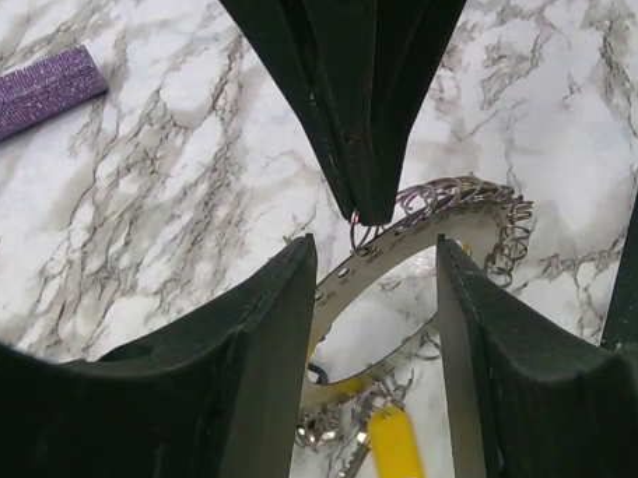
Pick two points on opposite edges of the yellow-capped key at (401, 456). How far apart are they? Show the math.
Physical span ≈ 2.2 cm
Endpoints: (375, 463), (417, 453)
Apparent span = √((417 − 375)² + (463 − 453)²) = 43 px
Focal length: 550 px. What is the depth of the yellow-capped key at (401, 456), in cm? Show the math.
Depth = focal length × physical span ÷ apparent span = 550 × 2.2 ÷ 43 = 28.1 cm
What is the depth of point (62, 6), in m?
0.48
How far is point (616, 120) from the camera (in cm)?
38.4
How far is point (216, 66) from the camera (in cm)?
43.1
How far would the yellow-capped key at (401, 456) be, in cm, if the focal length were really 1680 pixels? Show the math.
Depth = focal length × physical span ÷ apparent span = 1680 × 2.2 ÷ 43 = 86.0 cm
